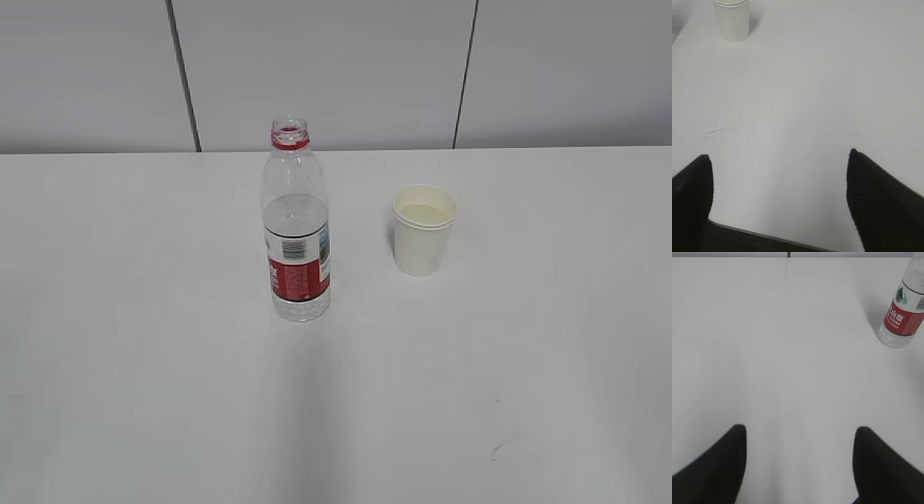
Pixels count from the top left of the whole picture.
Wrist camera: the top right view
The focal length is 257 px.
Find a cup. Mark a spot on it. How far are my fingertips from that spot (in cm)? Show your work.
Where the fingertips would meet: pixel (780, 170), depth ≈ 12.1 cm
Cup: pixel (733, 20), depth ≈ 46.3 cm
Forward = object depth − fingertip depth = 46.3 − 12.1 = 34.2 cm
Right of the fingertips ≈ -8.7 cm
Down from the fingertips ≈ -19.8 cm
Total distance = √(forward² + right² + down²) = √(34.2² + (-8.7)² + (-19.8)²) = 40.5 cm
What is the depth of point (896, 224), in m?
0.078
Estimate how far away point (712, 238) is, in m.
0.306
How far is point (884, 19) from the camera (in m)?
0.580
